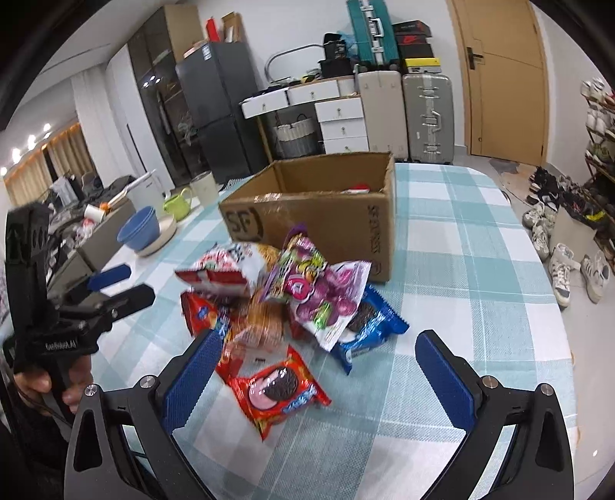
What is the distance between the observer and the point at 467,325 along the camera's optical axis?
0.220 m

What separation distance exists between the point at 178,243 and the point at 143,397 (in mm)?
544

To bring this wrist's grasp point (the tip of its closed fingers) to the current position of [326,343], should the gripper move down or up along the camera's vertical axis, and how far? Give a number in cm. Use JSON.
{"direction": "down", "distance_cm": 3.3}

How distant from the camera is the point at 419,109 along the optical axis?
1.509 meters

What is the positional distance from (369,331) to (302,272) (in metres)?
0.086

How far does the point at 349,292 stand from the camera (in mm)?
241

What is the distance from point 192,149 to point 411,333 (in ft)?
11.674

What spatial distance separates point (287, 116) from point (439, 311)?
9.365 ft

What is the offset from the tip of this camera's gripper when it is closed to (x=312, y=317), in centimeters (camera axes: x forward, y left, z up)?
(8.6, 0.7, -1.0)

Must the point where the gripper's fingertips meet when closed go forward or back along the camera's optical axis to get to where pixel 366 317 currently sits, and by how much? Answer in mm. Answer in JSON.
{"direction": "forward", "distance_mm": 94}

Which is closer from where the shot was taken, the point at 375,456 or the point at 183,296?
the point at 375,456

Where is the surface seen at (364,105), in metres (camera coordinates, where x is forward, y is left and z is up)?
(1.628, -0.382, 1.357)

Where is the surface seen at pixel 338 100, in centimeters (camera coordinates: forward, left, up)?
(166.2, -16.9, 142.8)

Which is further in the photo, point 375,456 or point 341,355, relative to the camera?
point 341,355

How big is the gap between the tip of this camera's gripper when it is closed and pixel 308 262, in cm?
11.1

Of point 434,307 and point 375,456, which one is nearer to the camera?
point 375,456

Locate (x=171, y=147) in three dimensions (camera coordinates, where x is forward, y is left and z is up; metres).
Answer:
(2.743, 2.240, 1.802)

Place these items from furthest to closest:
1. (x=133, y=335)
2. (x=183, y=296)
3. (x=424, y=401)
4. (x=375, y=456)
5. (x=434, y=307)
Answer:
(x=133, y=335) → (x=434, y=307) → (x=183, y=296) → (x=424, y=401) → (x=375, y=456)

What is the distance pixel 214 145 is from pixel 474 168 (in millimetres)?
2935

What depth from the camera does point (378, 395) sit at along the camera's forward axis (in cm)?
19.2

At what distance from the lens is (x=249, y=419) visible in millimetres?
191

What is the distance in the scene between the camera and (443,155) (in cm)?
171.3

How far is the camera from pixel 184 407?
65mm

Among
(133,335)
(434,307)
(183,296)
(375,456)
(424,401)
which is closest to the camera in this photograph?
(375,456)

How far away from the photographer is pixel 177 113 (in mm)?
2332

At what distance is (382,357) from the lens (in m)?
0.221

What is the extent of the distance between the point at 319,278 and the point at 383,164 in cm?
23.5
